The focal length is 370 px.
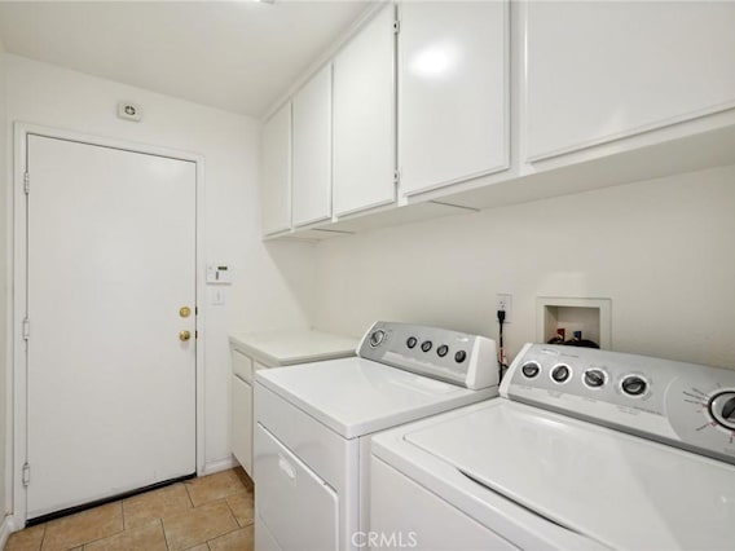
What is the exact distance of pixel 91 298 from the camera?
2114 millimetres

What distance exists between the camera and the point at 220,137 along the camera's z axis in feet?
8.33

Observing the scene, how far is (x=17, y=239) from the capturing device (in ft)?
6.31

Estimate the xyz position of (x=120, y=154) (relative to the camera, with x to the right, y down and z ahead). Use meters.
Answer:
(-1.46, -0.72, 2.20)

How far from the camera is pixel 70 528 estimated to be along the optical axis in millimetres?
1918

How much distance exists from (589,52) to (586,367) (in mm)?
818

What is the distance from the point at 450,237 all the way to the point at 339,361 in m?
0.76

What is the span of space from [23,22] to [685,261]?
2766 mm

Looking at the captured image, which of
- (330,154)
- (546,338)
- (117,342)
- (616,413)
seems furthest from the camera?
(117,342)

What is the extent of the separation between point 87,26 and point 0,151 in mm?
737

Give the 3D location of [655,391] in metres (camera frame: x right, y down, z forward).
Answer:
(0.71, 0.28, 0.90)

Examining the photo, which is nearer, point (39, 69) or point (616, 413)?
point (616, 413)

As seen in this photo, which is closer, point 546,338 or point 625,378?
point 625,378

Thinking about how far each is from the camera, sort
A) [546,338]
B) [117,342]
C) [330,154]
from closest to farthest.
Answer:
[546,338] → [330,154] → [117,342]

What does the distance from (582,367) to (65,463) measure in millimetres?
2584

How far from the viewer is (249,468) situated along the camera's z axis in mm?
2172

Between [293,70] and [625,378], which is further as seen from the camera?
[293,70]

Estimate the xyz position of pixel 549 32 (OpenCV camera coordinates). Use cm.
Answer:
(47, -63, 95)

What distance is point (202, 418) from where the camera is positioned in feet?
7.93

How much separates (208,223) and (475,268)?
1.78 metres

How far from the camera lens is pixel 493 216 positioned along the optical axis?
1.52 metres

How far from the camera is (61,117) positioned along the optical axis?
2051mm

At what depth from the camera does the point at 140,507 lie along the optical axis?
6.83 feet
